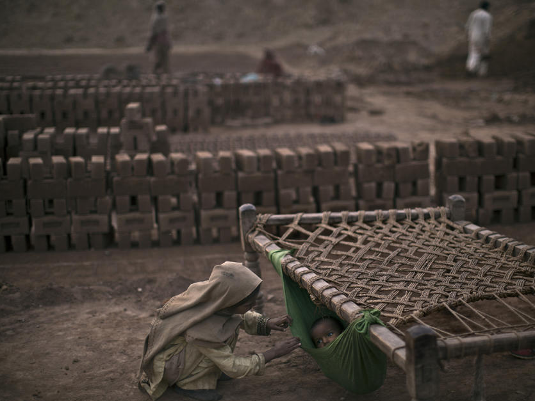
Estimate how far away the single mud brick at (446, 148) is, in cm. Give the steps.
Opposite edges: (435, 148), (459, 148)
Actual size ≈ 26.5 cm
Size in the image = 459 − 435 = 24 px
Focal length ≈ 570 px
Distance from the camera = focal length × actual size ÷ size in the image = 570 × 26.5 ÷ 24 = 629.4 cm
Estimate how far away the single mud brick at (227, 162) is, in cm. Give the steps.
Opposite edges: (226, 150), (226, 173)
Actual size ≈ 23.5 cm
Size in the image = 173 − 150 = 23 px
Distance from the camera = focal length × actual size ÷ size in the image = 570 × 23.5 ÷ 23 = 582.4 cm
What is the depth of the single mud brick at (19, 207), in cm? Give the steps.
Opposite edges: (18, 199), (18, 216)
Actual size ≈ 18.0 cm
Size in the image = 216 − 199 = 17 px
Distance from the camera = focal length × actual size ÷ size in the image = 570 × 18.0 ÷ 17 = 603.5 cm
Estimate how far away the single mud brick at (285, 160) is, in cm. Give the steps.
Opposite edges: (286, 147), (286, 171)
Actual size ≈ 24.7 cm
Size in the image = 171 − 147 = 24 px
Distance from the camera = focal length × actual size ÷ size in the image = 570 × 24.7 ÷ 24 = 586.6 cm
